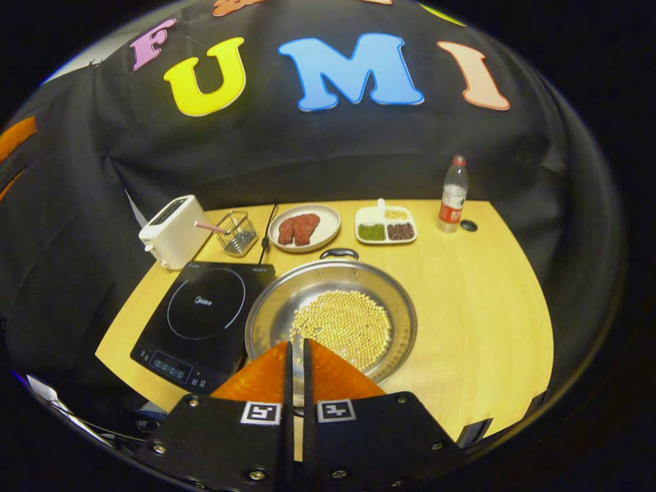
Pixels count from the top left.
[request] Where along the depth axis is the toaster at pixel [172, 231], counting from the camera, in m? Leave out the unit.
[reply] 0.482
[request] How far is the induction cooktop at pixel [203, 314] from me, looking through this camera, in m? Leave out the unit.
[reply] 0.356
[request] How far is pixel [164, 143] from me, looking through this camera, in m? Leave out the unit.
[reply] 0.548
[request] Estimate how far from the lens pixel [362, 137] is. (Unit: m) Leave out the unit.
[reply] 0.542
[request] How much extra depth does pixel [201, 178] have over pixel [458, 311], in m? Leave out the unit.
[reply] 0.319
